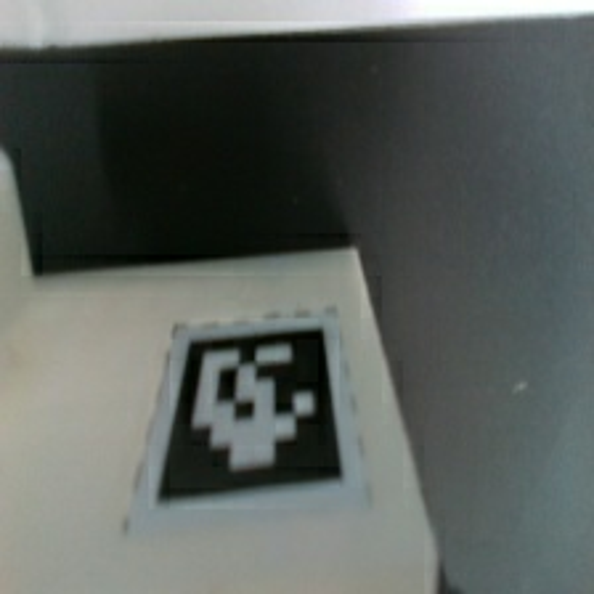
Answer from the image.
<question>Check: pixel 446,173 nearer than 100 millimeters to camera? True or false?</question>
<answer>True.</answer>
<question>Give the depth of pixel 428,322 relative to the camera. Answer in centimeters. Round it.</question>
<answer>That's 8 centimeters.</answer>
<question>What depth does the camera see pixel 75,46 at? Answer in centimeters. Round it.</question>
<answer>Maybe 7 centimeters.</answer>
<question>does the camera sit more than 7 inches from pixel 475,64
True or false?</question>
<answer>False.</answer>
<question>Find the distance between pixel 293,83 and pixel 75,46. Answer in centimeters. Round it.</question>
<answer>About 4 centimeters apart.</answer>
